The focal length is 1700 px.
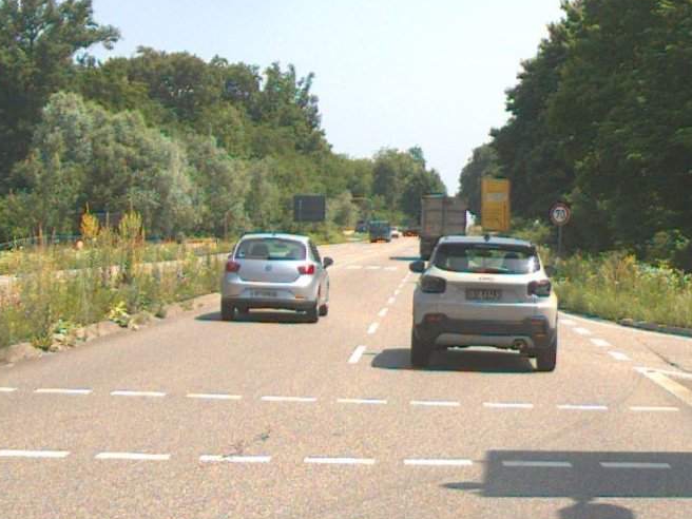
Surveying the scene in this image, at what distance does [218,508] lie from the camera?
32.9ft

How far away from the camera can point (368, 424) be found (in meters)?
14.5

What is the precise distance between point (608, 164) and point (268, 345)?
3235 centimetres

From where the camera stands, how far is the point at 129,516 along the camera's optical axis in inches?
379

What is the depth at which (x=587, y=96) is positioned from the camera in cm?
5381

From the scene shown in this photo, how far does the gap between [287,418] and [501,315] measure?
520cm

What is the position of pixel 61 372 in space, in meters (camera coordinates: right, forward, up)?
(-3.06, 18.83, -1.16)

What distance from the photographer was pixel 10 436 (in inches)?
522

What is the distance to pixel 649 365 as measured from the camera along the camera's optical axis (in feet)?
74.6

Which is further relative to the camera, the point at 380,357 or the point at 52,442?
the point at 380,357

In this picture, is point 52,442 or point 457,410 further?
point 457,410

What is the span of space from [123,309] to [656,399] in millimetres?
11410

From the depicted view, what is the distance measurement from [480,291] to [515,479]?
326 inches

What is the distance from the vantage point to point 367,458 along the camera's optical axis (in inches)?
485

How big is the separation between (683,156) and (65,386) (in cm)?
3327

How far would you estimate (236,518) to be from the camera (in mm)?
9686

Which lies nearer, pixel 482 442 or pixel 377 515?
pixel 377 515

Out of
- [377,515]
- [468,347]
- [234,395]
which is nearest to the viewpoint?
[377,515]

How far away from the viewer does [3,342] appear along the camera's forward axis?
19.5m

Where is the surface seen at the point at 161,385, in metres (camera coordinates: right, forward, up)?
(-1.87, 17.69, -1.22)

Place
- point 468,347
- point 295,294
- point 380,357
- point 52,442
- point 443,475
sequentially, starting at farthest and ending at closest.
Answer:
point 295,294
point 380,357
point 468,347
point 52,442
point 443,475

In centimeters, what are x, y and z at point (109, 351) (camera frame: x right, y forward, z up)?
(-300, 2209, -112)

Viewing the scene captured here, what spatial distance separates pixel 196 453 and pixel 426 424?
9.79ft
